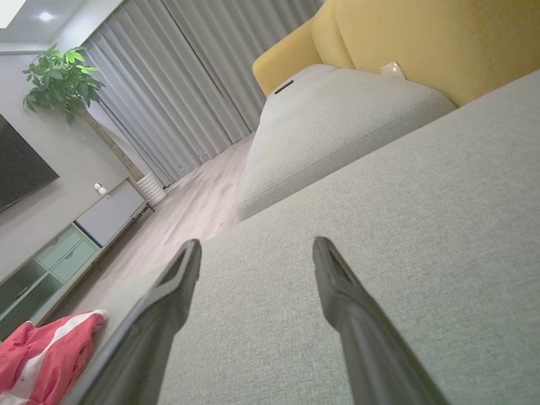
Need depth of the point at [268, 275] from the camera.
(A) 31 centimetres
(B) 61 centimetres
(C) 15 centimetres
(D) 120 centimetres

(A)

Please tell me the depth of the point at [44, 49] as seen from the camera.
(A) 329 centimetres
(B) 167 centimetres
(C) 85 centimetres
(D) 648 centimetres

(A)

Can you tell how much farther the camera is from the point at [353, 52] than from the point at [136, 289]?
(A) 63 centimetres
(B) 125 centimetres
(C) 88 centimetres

(C)

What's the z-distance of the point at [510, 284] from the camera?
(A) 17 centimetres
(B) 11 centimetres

(A)

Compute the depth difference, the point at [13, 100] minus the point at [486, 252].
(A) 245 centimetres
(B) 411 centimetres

(A)

